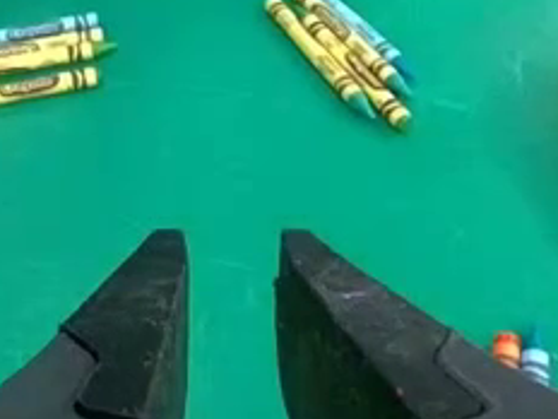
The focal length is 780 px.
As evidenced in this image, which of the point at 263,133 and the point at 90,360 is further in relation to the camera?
the point at 263,133

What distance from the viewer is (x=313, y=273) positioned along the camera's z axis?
0.094m

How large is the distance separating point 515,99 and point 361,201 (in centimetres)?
9.1

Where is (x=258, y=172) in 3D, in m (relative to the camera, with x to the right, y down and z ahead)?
(-0.010, -0.016, 0.329)

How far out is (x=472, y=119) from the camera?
0.351 metres

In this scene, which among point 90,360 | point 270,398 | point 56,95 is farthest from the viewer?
point 56,95

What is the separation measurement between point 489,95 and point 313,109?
0.255 ft

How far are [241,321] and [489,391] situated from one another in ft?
0.717

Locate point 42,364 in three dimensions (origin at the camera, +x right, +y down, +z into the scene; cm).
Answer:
(-2.1, 1.4, 6.8)

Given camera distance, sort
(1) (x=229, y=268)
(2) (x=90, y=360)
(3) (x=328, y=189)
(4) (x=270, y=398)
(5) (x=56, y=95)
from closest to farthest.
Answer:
1. (2) (x=90, y=360)
2. (4) (x=270, y=398)
3. (1) (x=229, y=268)
4. (3) (x=328, y=189)
5. (5) (x=56, y=95)

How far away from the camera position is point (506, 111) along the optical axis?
0.354 metres

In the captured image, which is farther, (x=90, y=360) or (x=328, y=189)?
(x=328, y=189)

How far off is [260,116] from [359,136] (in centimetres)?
4.3

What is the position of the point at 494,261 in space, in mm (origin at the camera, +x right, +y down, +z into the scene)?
(78, 18, 306)

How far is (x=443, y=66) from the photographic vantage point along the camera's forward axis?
0.371m

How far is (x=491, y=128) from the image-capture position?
34.7cm

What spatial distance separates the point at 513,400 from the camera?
68 mm

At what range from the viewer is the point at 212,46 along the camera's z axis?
377mm

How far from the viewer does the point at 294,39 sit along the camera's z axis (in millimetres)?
375

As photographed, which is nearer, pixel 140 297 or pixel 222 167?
pixel 140 297

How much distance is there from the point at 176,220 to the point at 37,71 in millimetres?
114

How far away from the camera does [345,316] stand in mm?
83

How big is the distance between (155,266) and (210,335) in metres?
0.193
